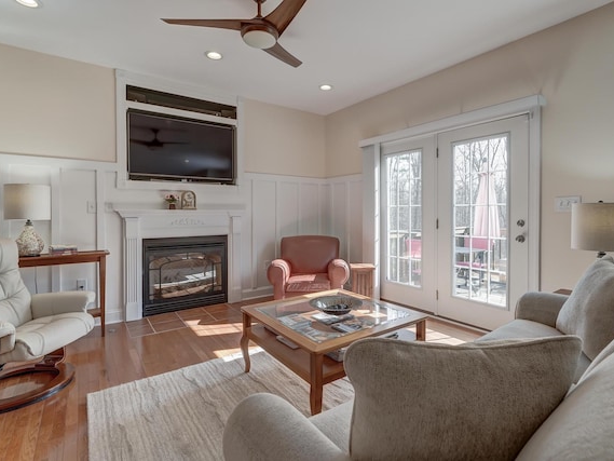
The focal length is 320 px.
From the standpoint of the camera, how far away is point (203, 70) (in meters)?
3.58

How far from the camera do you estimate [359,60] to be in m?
3.29

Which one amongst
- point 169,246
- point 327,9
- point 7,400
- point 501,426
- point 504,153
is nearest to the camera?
point 501,426

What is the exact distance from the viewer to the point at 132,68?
11.6 feet

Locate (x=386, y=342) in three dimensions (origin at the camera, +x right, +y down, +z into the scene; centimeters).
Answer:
(15, 22, 62)

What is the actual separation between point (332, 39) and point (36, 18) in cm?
242

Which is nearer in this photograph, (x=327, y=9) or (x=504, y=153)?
(x=327, y=9)

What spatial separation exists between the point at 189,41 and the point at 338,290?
2.62m

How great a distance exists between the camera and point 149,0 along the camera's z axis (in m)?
2.41

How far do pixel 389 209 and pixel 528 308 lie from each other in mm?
2292

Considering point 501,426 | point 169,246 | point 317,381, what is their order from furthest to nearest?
point 169,246 > point 317,381 > point 501,426

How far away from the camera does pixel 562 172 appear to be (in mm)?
2596

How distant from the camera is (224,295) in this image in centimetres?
429

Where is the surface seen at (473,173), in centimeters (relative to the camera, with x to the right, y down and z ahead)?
(167, -58, 318)

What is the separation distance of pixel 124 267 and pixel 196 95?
2.20 m

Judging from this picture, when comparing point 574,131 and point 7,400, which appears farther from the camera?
point 574,131

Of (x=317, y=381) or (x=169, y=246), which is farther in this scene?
(x=169, y=246)

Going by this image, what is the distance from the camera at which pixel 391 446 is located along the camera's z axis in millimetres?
602

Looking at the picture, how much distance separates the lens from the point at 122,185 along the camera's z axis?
3.61 m

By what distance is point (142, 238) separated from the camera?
3.69 m

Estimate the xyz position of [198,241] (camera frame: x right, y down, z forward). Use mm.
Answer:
(-1343, 132, 4046)

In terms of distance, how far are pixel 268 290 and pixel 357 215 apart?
1.68 metres

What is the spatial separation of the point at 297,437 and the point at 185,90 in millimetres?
4092
